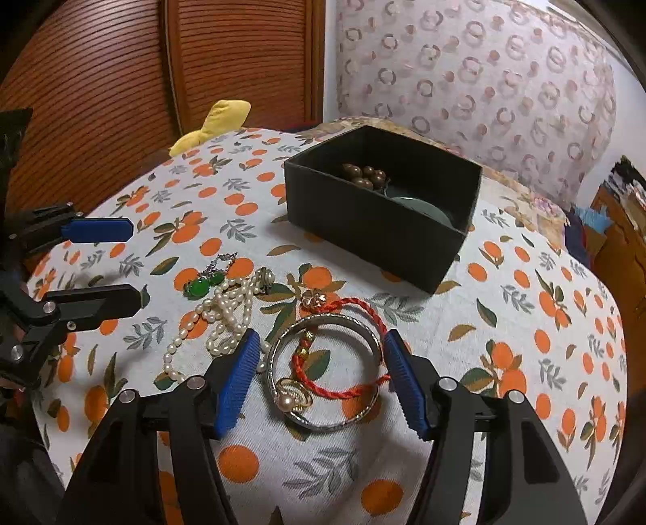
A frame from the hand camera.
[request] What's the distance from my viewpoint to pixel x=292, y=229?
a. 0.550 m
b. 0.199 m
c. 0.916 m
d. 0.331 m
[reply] b
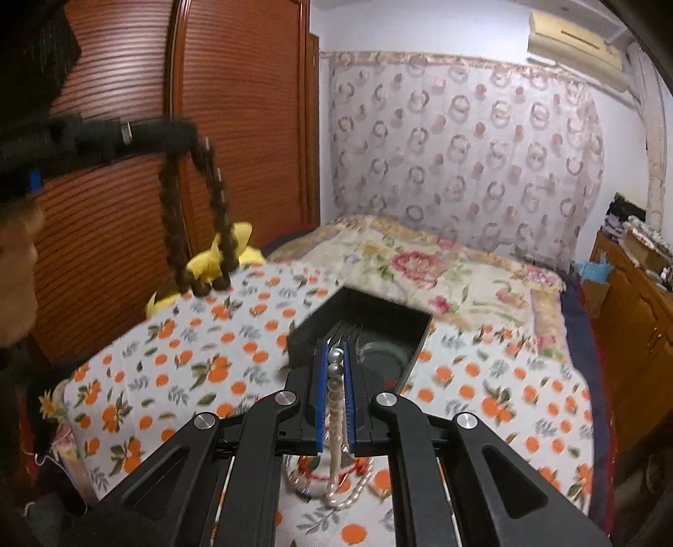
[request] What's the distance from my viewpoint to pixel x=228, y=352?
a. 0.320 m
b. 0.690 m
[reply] a
